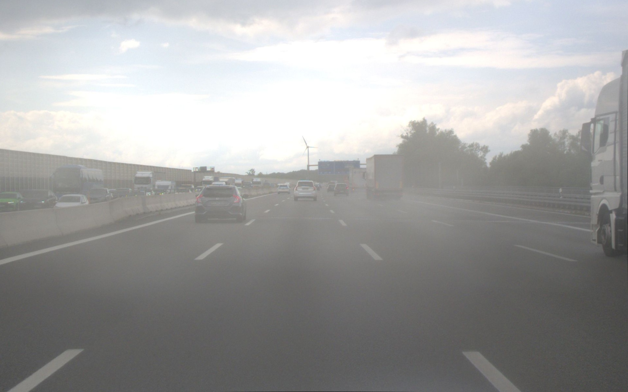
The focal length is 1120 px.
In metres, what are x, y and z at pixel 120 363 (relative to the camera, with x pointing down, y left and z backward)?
(1.46, 1.64, -9.60)

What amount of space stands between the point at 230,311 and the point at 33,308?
103 inches

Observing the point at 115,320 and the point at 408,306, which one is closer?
the point at 115,320

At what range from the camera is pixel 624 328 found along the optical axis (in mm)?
12097

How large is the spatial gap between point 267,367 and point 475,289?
7.41 metres

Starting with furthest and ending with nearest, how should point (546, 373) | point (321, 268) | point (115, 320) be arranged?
point (321, 268) → point (115, 320) → point (546, 373)

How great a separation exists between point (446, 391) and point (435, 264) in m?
12.9

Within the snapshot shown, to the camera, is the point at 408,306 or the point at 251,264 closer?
the point at 408,306

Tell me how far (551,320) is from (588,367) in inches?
129

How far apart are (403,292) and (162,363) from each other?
661 centimetres

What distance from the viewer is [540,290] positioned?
16.2 meters

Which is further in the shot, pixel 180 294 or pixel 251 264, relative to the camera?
pixel 251 264

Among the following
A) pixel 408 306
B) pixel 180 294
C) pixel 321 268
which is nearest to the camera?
pixel 408 306

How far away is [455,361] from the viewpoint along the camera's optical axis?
9759 mm

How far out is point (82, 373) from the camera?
30.3 ft

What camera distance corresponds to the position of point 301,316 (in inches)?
517

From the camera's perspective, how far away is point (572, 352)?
33.6 ft

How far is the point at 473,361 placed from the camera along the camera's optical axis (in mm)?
9743

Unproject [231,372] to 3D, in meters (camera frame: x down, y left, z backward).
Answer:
(1.48, 0.66, -9.24)

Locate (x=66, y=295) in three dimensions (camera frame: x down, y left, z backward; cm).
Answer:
(142, 340, -1552)

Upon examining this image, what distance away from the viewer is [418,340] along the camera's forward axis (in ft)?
36.7

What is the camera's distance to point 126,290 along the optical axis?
1641 centimetres

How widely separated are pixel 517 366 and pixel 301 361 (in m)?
1.85
